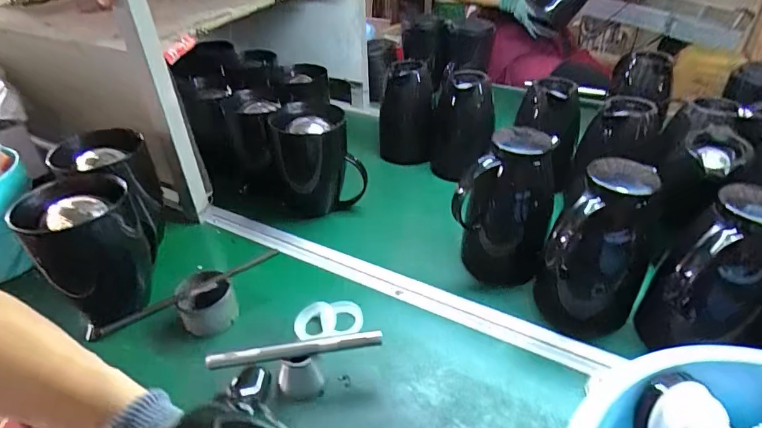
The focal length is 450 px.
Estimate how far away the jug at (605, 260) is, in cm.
58.6
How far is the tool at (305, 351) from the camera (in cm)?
51.7
